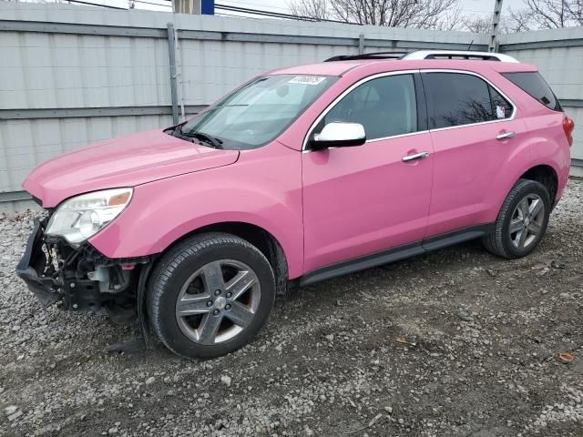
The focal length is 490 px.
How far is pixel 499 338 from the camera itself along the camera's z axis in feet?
10.9

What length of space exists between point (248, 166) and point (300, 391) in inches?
53.7

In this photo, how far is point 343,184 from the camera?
10.8 ft

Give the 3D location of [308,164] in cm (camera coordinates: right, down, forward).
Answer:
(11, -35, 317)

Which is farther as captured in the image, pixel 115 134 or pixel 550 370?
pixel 115 134

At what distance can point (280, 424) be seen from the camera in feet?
8.30

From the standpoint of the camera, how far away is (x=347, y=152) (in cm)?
331

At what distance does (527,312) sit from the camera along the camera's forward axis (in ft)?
12.0

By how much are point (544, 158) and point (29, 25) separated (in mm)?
5965

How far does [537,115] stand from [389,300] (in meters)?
2.22

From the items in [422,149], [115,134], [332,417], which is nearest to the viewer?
[332,417]

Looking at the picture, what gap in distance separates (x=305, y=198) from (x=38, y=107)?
469 centimetres

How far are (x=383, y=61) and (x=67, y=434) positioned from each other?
3154 mm

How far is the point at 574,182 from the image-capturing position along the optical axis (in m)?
7.92

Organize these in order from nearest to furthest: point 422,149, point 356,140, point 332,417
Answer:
point 332,417 → point 356,140 → point 422,149

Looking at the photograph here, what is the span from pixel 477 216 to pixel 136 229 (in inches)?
113

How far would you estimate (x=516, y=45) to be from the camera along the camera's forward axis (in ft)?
29.6

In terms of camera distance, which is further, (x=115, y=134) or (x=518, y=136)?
(x=115, y=134)

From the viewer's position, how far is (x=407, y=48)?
8664 millimetres

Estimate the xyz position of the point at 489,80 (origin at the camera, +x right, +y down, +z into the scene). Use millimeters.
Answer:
(1707, -1189, 4195)

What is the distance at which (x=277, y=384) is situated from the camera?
2.84 metres

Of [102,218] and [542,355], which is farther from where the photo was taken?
[542,355]

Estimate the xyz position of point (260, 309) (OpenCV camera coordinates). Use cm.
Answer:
(-20, 58, 314)
